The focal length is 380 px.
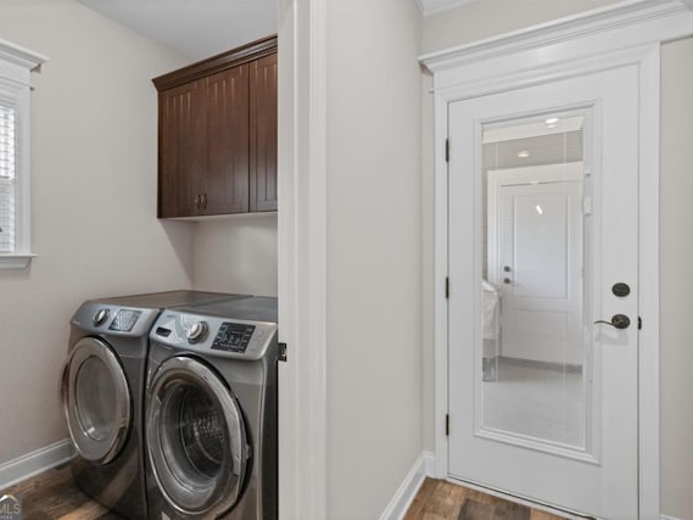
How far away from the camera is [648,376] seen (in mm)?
1652

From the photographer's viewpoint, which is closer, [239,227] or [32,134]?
[32,134]

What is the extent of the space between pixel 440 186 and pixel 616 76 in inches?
33.6

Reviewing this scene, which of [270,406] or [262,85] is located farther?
[262,85]

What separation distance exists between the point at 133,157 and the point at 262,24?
1.17 metres

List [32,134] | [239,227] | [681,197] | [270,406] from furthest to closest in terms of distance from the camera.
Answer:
[239,227]
[32,134]
[681,197]
[270,406]

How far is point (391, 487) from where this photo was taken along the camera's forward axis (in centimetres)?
171

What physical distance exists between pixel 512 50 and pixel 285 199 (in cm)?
143

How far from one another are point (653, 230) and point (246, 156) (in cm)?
198

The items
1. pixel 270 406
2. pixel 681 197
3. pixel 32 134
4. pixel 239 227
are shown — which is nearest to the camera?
pixel 270 406

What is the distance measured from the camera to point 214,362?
1398 millimetres

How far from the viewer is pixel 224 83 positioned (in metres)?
2.23

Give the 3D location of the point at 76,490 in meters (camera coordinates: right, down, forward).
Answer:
(-1.38, 1.18, 1.91)

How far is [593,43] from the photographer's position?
1.71 metres

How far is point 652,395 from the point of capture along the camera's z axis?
1.65m

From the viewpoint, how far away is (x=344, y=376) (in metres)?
1.34

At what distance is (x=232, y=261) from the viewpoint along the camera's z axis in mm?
2651

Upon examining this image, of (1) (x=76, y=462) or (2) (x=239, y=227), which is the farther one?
(2) (x=239, y=227)

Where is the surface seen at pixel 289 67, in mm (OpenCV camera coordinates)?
(-174, -581, 1152)

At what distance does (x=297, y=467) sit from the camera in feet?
3.88

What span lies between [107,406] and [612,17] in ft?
9.27

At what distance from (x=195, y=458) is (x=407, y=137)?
172 centimetres

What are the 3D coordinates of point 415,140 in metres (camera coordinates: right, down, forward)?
(0.36, -0.62, 1.99)
